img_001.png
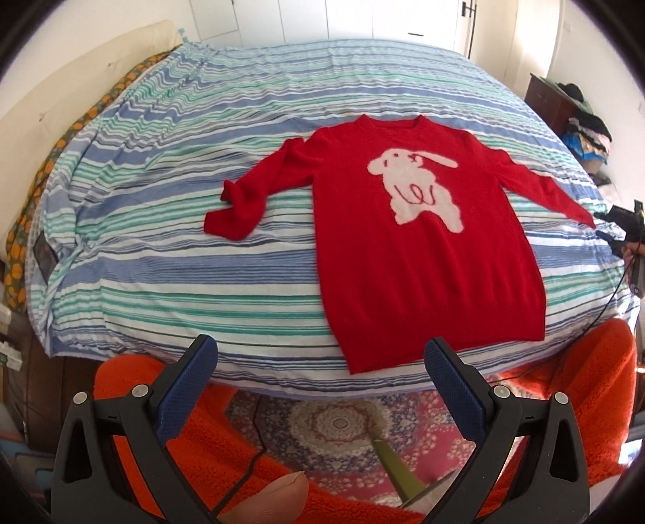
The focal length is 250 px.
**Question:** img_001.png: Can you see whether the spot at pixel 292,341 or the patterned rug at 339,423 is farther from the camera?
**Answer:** the patterned rug at 339,423

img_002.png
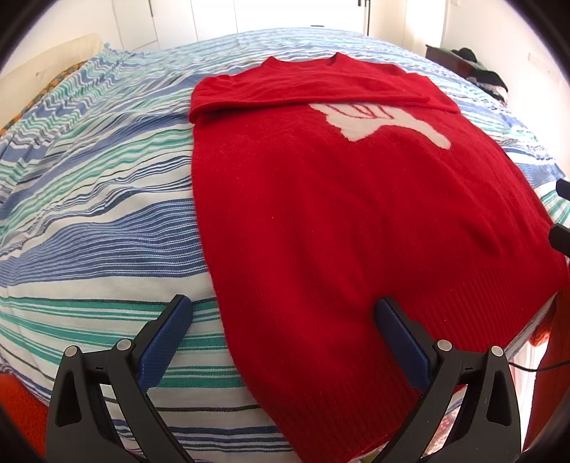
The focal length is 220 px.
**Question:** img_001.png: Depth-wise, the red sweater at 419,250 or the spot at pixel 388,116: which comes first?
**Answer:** the red sweater at 419,250

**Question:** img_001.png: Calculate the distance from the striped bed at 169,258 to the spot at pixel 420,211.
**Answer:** roughly 0.395 meters

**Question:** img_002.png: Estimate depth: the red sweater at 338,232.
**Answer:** roughly 0.107 meters

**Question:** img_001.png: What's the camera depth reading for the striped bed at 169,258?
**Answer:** roughly 0.344 meters

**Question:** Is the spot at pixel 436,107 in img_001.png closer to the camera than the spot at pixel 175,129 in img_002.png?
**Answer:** nope

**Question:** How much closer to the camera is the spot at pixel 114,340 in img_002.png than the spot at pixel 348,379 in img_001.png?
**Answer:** 0.179 meters

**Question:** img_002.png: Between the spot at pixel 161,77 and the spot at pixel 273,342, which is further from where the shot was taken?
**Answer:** the spot at pixel 161,77

